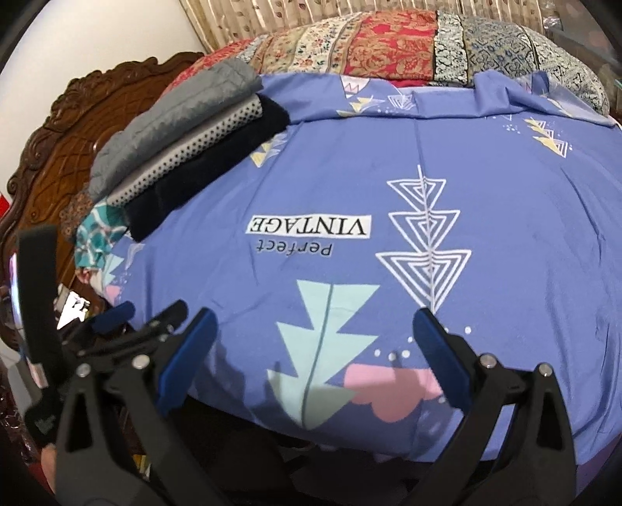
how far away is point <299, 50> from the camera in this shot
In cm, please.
54.8 cm
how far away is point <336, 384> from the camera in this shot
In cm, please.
18.1 cm
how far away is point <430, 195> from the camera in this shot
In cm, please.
27.7 cm
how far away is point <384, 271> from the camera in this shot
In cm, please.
23.7 cm
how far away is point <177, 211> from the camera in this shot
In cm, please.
46.7 cm
